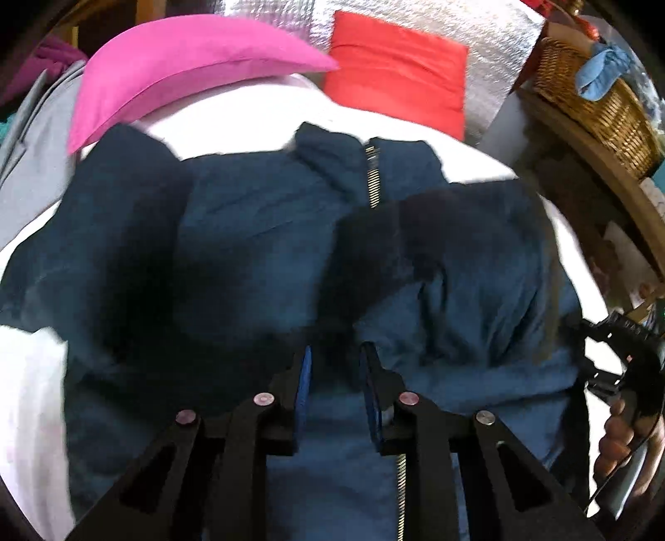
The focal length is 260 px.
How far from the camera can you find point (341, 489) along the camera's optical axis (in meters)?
0.103

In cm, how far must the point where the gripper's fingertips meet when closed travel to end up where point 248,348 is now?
5.4

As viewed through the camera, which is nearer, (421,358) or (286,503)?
(286,503)

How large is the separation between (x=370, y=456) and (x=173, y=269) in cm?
17.6

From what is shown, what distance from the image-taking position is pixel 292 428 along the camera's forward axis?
2.62 inches

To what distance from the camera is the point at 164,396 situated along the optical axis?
0.123 meters

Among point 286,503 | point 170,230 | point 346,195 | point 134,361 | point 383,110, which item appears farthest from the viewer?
point 383,110

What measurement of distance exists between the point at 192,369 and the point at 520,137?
46.63 inches

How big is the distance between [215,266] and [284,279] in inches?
1.96

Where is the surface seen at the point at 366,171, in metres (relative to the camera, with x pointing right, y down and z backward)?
(0.032, -0.107, -0.222)

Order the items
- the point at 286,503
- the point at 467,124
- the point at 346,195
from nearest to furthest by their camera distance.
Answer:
the point at 286,503, the point at 346,195, the point at 467,124

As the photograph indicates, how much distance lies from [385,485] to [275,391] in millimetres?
92

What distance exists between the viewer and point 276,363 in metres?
0.144

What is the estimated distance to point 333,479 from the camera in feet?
0.351

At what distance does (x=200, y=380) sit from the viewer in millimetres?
132

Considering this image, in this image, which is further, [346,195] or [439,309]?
[346,195]

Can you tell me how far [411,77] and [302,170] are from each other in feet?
1.828

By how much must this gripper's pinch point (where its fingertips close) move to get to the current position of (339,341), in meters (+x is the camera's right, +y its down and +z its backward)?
(0.005, -0.001, -0.023)

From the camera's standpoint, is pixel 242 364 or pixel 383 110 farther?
pixel 383 110

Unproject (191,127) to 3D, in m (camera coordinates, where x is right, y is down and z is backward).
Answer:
(-0.209, -0.236, -0.285)

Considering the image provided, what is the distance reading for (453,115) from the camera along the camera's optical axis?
20.93 inches

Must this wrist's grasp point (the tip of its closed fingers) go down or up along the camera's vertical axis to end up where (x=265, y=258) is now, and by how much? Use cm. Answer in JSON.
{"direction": "up", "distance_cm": 5.3}

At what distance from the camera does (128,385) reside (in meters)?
0.120

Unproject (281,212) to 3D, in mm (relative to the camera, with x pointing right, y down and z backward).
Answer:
(-40, -59, -196)

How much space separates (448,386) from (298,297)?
0.114 m

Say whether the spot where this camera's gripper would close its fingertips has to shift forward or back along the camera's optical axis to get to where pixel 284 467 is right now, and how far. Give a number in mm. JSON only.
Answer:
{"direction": "back", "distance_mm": 22}

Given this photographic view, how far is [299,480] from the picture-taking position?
0.344 ft
